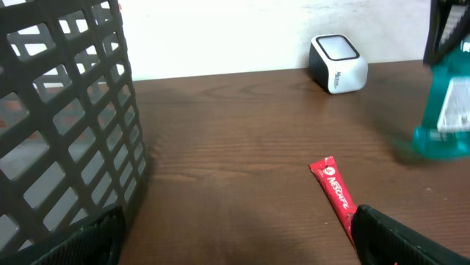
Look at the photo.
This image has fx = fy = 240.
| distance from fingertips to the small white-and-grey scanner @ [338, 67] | 439 mm |
